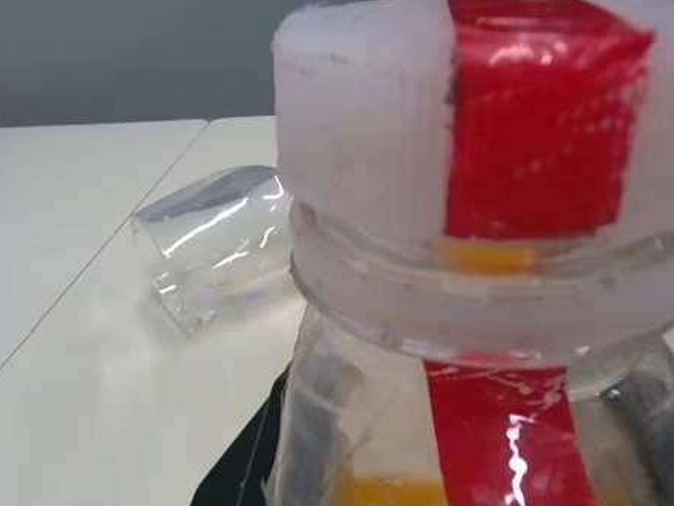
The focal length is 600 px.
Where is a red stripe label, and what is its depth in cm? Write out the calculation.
Location: (568, 164)
Edges: (455, 115), (635, 117)
Size in the image = sqrt((635 - 455)^2 + (117 - 115)^2) = 180 px
Real size ≈ 1.9 cm
Depth = focal length * real size / size in the image = 600 * 1.9 / 180 = 6.3 cm
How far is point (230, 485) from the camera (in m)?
0.07
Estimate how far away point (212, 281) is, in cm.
32.1
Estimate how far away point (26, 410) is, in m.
0.27
